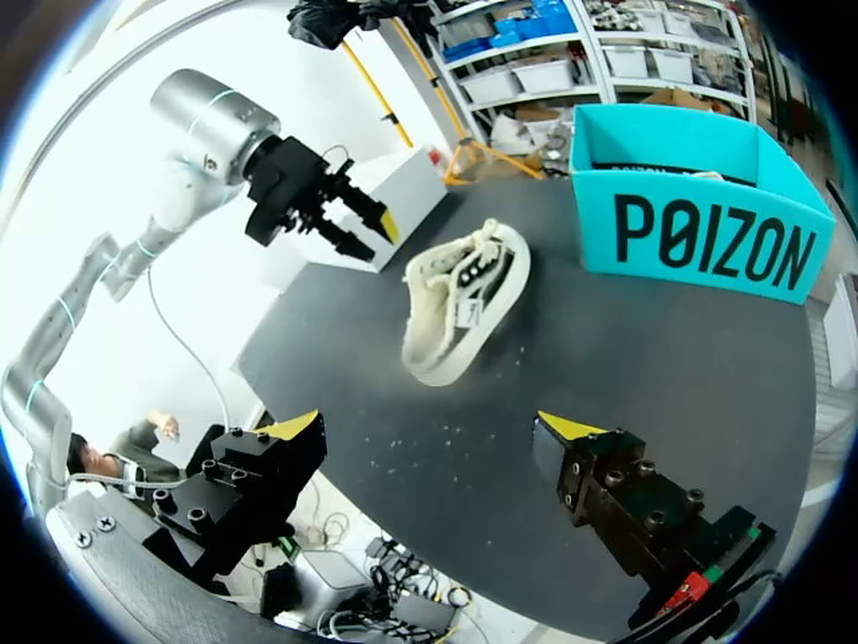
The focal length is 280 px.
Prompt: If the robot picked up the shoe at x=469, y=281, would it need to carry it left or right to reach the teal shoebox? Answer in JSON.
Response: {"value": "right"}

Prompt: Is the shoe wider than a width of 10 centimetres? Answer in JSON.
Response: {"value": true}

